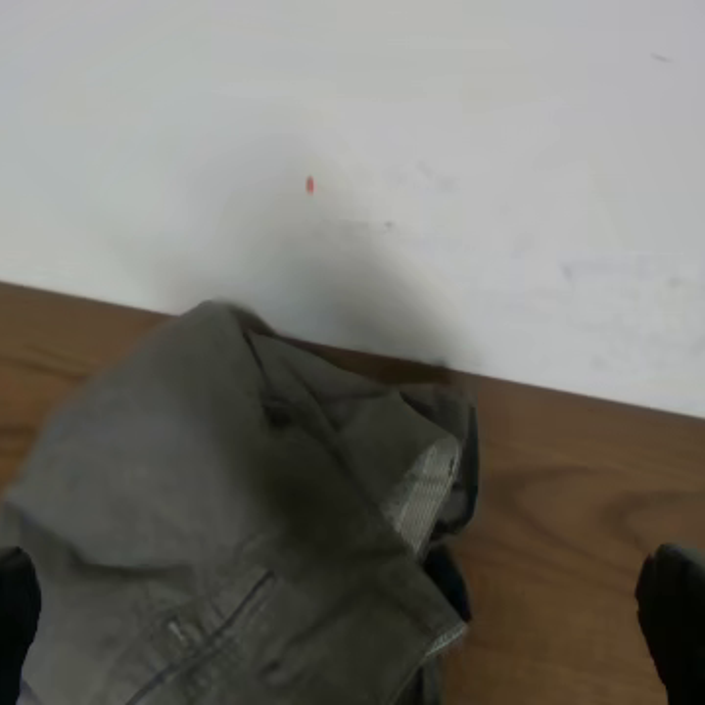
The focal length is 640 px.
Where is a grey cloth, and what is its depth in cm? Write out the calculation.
Position in the image: (230, 490)
Edges: (0, 504), (443, 504)
Apparent size = 443 − 0 = 443 px
True size ≈ 26.6 cm
Distance from the camera = focal length × true size ÷ apparent size = 640 × 26.6 ÷ 443 = 38.4 cm
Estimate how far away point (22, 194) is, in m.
0.477
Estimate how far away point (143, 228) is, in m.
0.478
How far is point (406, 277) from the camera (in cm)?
46.1
